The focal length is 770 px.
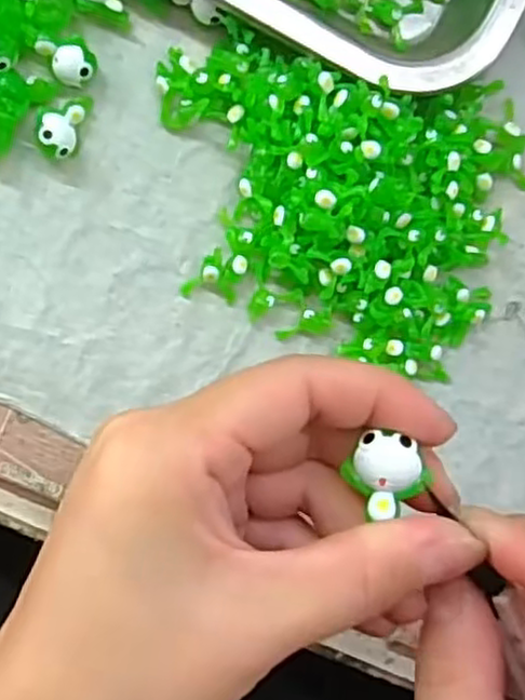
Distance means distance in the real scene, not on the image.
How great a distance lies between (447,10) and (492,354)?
0.424ft

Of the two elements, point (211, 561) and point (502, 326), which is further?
point (502, 326)

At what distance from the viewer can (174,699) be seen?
0.495 ft

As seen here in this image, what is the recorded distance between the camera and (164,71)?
0.895 ft

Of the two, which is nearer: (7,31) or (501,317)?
(7,31)

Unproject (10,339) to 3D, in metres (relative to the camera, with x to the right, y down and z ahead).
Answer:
(-0.090, -0.004, 0.274)

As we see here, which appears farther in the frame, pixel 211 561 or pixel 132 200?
pixel 132 200

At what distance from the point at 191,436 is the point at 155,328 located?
13.3 cm

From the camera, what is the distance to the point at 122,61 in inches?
10.81

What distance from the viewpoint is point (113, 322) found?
27.9 centimetres

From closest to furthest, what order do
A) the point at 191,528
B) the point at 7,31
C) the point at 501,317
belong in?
the point at 191,528 → the point at 7,31 → the point at 501,317

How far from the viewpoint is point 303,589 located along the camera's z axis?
0.155 meters

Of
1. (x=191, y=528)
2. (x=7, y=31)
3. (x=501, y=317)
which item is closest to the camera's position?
(x=191, y=528)

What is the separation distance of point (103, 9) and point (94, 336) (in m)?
0.114

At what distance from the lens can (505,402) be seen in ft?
0.982

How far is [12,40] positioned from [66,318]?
95 mm

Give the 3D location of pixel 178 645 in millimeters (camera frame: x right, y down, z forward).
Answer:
(-16, 57, 150)

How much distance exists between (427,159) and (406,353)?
70 mm

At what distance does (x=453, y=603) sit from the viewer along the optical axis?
175mm

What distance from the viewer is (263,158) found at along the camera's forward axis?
27.0 centimetres

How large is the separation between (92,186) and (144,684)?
0.592ft

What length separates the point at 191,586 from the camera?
0.495 ft

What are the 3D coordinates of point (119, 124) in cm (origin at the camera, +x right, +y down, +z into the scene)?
(-5.1, -8.1, 27.6)
